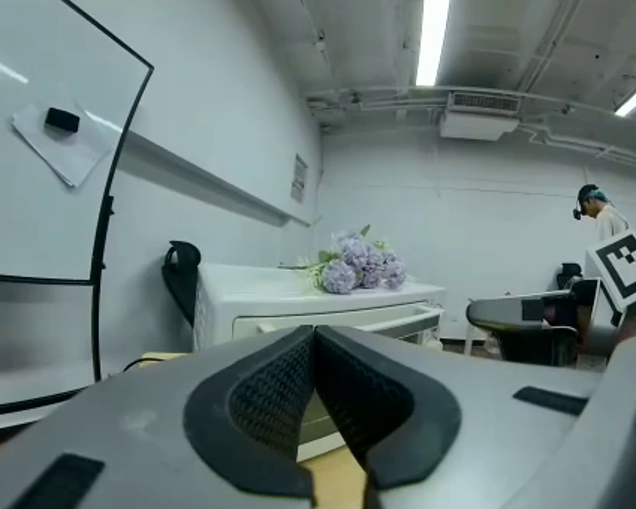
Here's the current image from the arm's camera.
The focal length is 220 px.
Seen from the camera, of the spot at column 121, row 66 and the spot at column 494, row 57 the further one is the spot at column 494, row 57.
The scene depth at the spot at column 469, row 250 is 2.7 meters.
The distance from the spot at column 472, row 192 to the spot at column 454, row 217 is 0.4 meters.
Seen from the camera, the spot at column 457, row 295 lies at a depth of 2.7 meters.
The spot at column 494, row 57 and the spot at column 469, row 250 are 2.4 meters apart.
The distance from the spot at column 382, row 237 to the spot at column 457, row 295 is 1.2 meters.
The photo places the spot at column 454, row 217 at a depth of 2.7 meters.
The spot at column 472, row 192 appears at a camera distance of 2.7 meters.
